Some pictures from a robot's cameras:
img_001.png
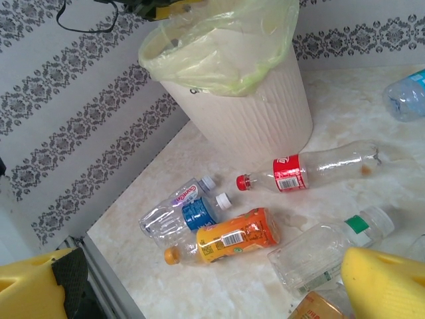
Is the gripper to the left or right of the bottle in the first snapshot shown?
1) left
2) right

1)

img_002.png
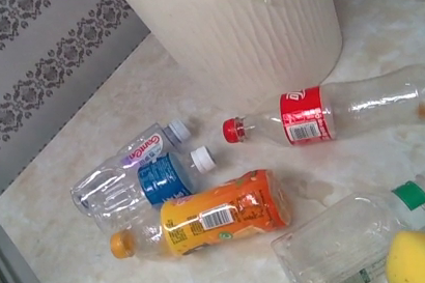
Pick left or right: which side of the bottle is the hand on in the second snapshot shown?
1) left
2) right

1)

